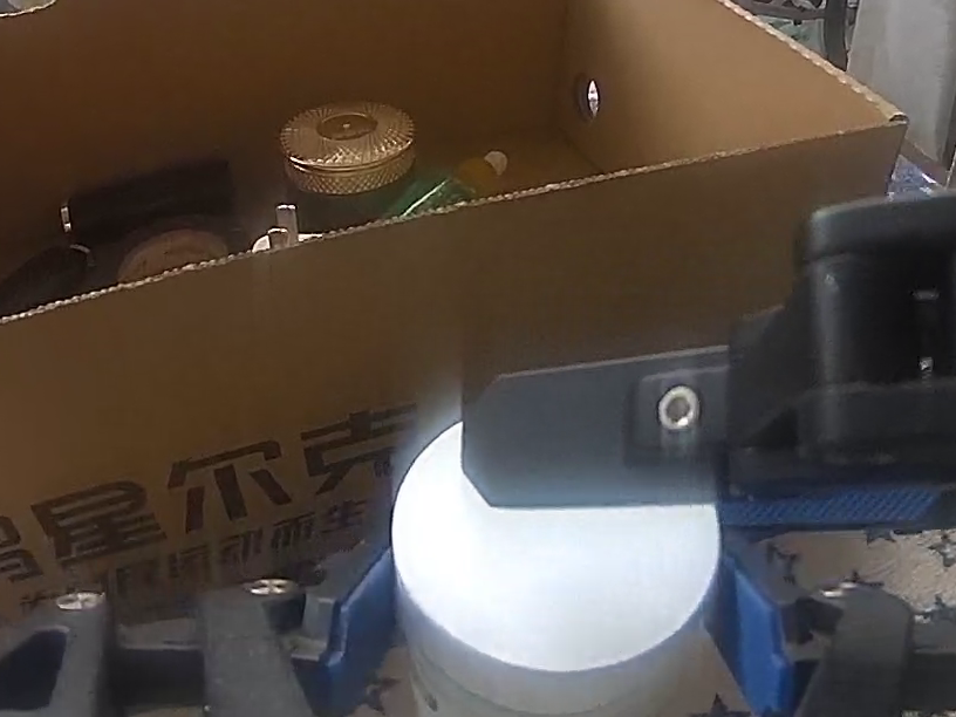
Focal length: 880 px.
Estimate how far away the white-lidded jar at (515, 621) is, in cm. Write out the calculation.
Actual size ≈ 4.1 cm
Edge pixels: (397, 584), (676, 673)
Apparent size = √((676 − 397)² + (673 − 584)²) = 293 px
Distance = focal length × actual size / apparent size = 880 × 4.1 / 293 = 12.3 cm
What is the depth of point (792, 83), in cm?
27.9
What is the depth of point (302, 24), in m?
0.348
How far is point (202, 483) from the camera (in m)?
0.202
